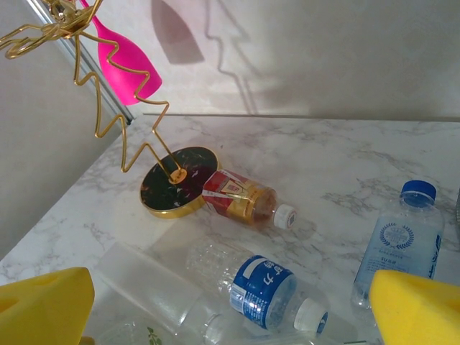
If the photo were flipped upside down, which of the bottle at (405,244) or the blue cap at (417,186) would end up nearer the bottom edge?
the blue cap
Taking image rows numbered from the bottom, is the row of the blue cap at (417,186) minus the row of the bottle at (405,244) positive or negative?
positive
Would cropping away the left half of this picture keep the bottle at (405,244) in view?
yes
